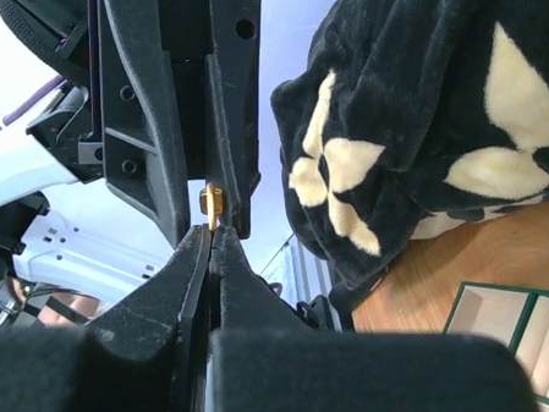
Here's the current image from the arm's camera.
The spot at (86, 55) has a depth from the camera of 28 centimetres.
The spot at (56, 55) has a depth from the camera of 28 centimetres.
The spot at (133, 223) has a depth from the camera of 84 centimetres.
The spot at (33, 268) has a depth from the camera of 51 centimetres.
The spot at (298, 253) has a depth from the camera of 81 centimetres.
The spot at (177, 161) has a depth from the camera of 16 centimetres.
